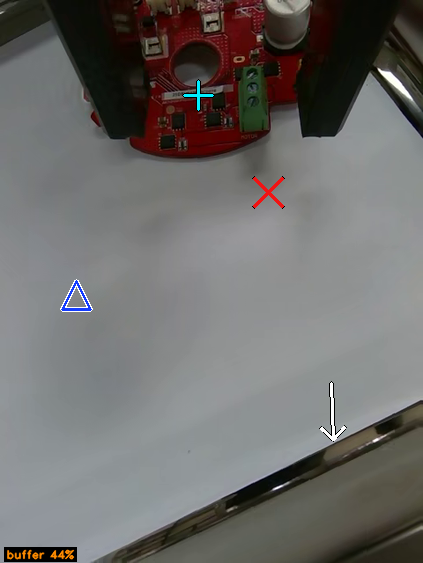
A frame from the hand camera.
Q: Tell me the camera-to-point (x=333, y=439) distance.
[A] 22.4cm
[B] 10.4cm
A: B
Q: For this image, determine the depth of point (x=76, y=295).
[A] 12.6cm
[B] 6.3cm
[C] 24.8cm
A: A
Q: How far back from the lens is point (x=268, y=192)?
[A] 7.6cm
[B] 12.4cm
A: B
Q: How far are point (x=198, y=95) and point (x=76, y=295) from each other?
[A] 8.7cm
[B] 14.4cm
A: A
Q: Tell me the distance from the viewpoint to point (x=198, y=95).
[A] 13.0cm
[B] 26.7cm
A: A
